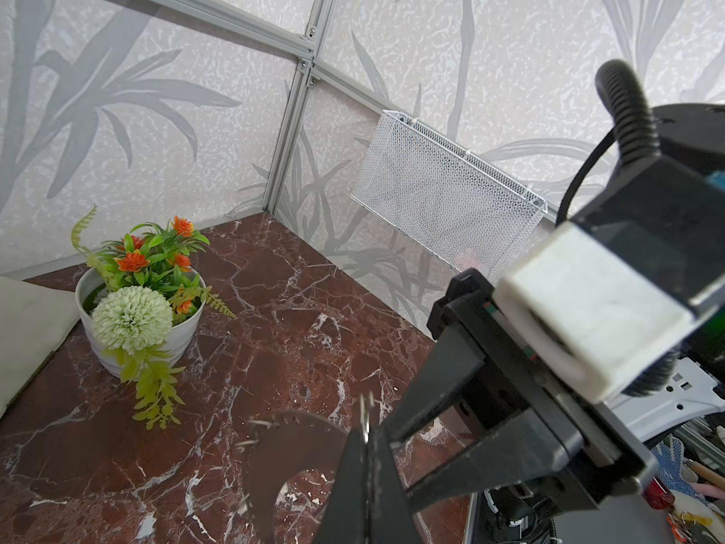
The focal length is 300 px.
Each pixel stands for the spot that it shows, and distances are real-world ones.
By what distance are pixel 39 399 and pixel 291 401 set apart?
0.294 metres

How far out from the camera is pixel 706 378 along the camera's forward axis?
32.4 centimetres

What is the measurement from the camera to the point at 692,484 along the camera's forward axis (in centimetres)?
69.6

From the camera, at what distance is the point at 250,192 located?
32.63 inches

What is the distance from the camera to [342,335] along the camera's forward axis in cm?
63.3

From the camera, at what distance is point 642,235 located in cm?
5.9

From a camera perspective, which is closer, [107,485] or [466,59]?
[107,485]

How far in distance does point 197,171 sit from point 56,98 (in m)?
0.251

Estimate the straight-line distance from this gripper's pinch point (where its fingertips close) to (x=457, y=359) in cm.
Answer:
5.8

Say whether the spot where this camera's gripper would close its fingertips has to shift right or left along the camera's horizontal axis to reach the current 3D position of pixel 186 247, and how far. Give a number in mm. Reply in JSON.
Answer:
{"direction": "left", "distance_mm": 213}

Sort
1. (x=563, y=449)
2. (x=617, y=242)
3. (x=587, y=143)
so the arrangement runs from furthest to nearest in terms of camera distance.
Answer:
(x=587, y=143) → (x=563, y=449) → (x=617, y=242)

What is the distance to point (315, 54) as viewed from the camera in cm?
70.6

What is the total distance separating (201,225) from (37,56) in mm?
371

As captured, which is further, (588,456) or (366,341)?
(366,341)

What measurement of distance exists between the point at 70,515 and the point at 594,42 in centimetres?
91.8

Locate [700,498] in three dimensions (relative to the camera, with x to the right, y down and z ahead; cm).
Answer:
(76.2, 47.7, 67.3)

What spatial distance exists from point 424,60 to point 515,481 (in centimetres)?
70.9

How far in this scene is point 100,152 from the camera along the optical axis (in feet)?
1.599

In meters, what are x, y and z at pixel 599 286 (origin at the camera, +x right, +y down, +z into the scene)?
(0.048, 0.003, 0.061)

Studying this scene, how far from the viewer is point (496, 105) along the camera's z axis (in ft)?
1.958

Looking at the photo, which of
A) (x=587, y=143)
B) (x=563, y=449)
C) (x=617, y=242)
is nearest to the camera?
(x=617, y=242)

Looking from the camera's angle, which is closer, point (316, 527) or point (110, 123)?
point (316, 527)

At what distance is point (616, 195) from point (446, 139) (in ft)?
2.030

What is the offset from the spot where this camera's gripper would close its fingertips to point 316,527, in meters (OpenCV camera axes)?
(-0.057, 0.243, 0.283)

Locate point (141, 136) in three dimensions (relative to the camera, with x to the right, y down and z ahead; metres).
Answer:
(-0.376, -0.215, 0.525)

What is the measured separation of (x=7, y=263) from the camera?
46.0cm

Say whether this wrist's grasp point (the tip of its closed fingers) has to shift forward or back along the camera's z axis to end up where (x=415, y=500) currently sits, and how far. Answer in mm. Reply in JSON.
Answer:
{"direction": "forward", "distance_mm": 20}
